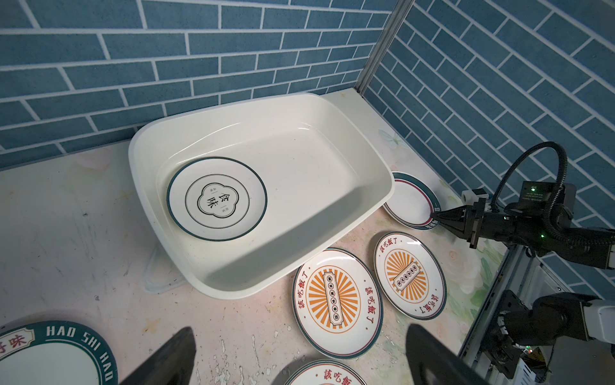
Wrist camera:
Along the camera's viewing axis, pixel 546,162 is 56.4 centimeters out.
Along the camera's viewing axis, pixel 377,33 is 69.9 centimeters out.
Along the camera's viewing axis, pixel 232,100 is 54.6 centimeters out.
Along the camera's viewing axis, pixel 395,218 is 54.0 centimeters out.
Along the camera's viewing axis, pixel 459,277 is 53.1 centimeters out.
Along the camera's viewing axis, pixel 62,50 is 30.5 centimeters out.
